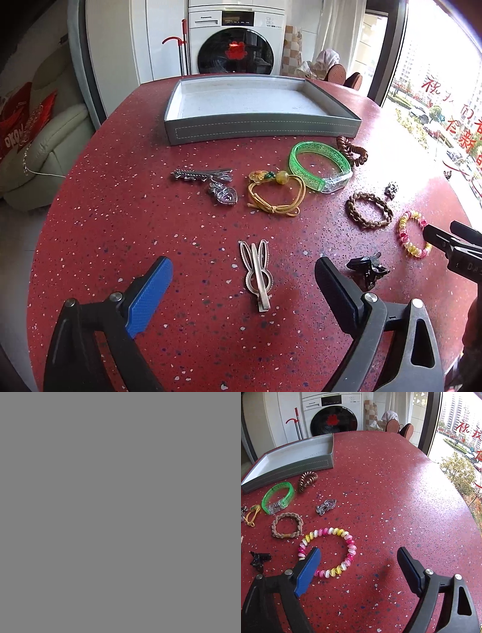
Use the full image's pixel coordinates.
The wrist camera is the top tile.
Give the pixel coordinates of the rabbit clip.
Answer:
(258, 275)

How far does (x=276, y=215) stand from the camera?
16.4cm

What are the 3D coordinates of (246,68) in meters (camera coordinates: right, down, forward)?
(0.022, -0.920, 0.992)

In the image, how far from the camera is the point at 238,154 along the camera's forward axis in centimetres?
21.1

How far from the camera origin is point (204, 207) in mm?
166

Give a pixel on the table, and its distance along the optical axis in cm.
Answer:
(120, 211), 16.0 cm

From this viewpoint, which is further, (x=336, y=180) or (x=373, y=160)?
(x=373, y=160)

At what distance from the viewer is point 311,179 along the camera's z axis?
6.93 inches

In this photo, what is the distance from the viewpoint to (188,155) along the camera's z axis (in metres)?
0.208

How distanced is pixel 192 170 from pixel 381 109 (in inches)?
23.95

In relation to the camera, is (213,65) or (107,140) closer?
(107,140)

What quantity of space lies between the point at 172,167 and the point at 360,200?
213 millimetres

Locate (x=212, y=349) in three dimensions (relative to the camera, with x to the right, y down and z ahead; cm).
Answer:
(-2.1, 9.6, 9.7)

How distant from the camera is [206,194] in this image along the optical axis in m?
0.174

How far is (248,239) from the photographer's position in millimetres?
149

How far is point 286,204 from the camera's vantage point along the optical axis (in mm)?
171

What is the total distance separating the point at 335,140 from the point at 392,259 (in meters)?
0.191

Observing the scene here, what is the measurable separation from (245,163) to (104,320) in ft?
0.625

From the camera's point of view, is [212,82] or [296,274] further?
[212,82]
